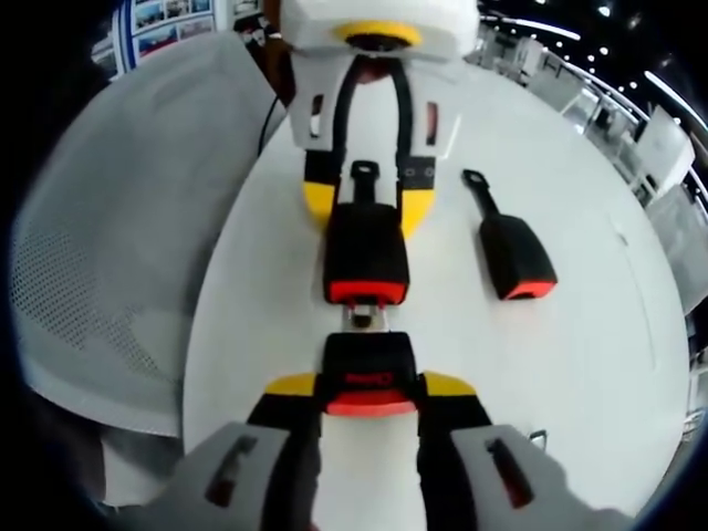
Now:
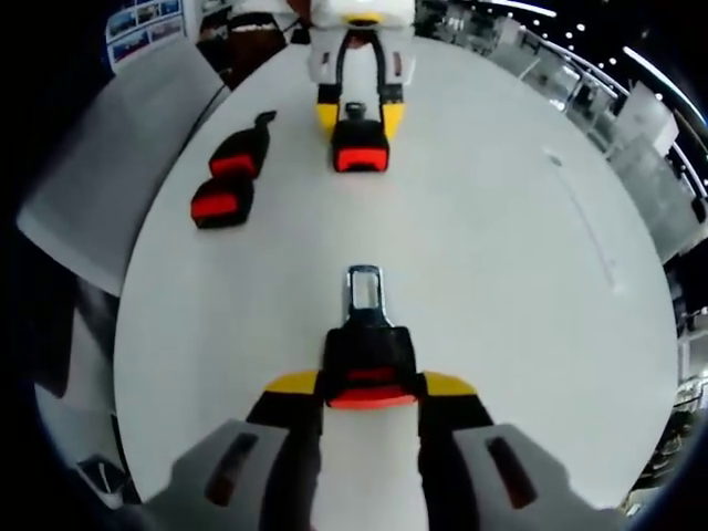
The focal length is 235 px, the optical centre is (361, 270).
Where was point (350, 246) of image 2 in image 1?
[515, 405]
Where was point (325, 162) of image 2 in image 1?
[477, 278]
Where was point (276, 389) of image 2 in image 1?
on the gripper
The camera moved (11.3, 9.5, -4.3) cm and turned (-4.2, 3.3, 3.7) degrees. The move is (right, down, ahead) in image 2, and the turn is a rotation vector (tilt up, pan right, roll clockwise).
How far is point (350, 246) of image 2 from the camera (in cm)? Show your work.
Same point in image 1: (515, 405)
Lens distortion: too large to triangulate
Estimated depth: about 17.1 cm
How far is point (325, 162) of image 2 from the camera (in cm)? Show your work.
Same point in image 1: (477, 278)
Lens distortion: too large to triangulate
Estimated depth: about 21.0 cm
